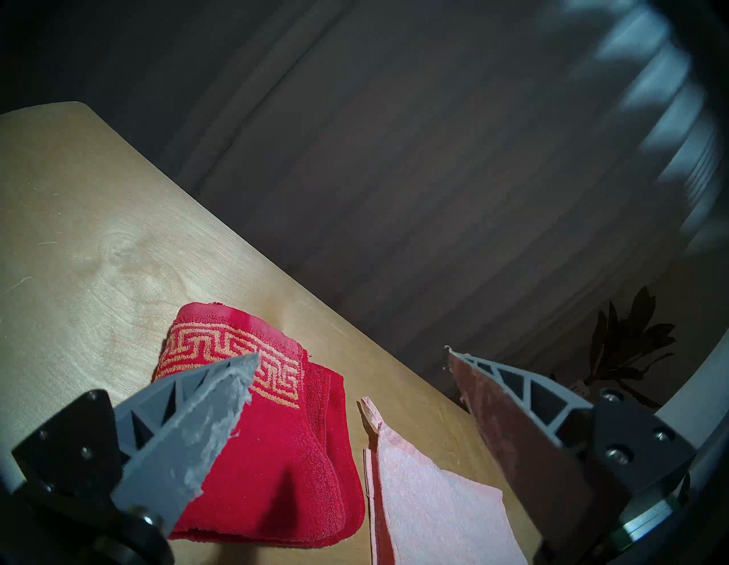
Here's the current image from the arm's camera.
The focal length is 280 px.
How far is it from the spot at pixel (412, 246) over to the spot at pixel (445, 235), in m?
around 0.127 meters

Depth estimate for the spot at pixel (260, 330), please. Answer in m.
around 0.245 meters

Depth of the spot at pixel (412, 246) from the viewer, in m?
around 1.029 meters

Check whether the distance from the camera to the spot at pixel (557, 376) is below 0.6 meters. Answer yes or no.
no

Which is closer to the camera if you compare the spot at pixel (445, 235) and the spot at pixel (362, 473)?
the spot at pixel (362, 473)

